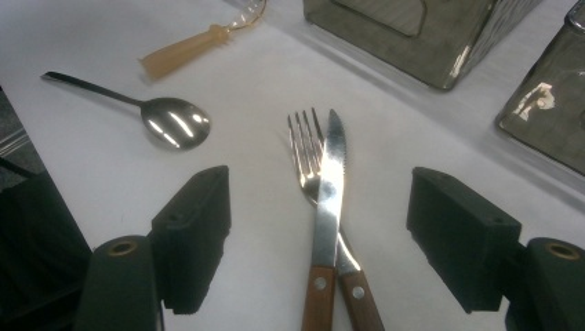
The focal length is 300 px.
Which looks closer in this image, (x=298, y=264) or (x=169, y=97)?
(x=298, y=264)

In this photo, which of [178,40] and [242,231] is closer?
[242,231]

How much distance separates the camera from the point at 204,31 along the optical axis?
0.937ft

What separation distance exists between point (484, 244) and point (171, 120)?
205 millimetres

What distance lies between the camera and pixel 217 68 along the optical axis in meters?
0.26

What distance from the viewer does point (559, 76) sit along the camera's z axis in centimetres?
15.4

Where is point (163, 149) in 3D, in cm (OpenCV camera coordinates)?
(-9.2, -1.2, 21.5)

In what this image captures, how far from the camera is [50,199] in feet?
0.85

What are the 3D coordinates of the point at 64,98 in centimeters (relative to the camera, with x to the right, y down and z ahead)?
(-19.2, -5.7, 25.1)

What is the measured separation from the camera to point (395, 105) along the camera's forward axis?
22.0 cm

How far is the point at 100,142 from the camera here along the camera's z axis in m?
0.22

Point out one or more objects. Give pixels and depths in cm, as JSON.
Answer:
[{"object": "fork", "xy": [306, 148], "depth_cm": 20.5}, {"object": "knife", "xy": [330, 179], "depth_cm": 18.3}]

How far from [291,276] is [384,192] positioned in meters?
0.07

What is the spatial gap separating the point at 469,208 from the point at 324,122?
15.0cm

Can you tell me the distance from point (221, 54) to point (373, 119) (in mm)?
146

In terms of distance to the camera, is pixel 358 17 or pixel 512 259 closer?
pixel 512 259

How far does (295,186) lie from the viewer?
0.628ft

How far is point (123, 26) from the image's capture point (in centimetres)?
29.9
